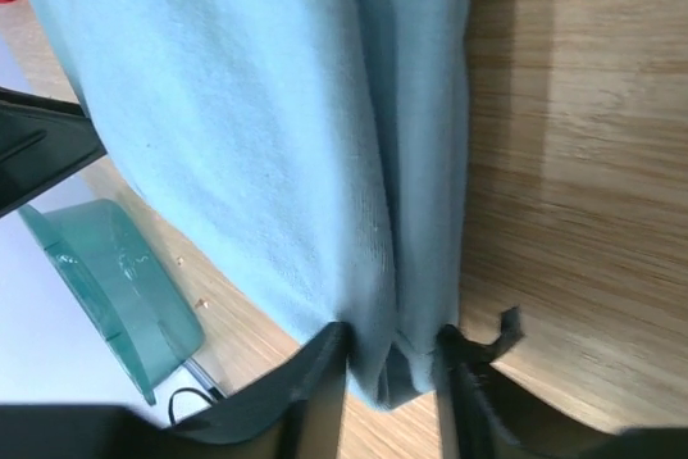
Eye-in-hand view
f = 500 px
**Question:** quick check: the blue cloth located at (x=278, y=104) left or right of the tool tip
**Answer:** To grasp the blue cloth located at (x=278, y=104), the jaws have to slide left.

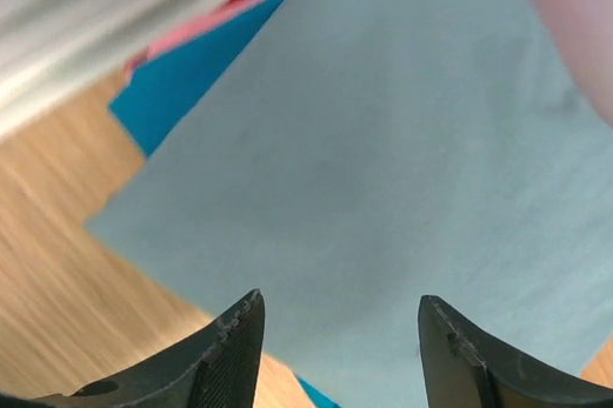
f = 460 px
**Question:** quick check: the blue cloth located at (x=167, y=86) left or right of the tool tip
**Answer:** To grasp the blue cloth located at (x=167, y=86), the jaws have to slide left.

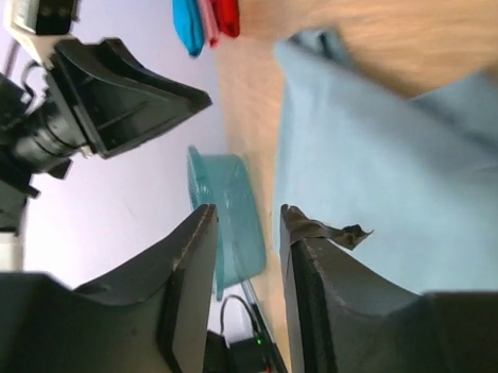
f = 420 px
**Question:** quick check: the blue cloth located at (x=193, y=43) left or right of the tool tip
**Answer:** To grasp the blue cloth located at (x=193, y=43), the jaws have to slide left.

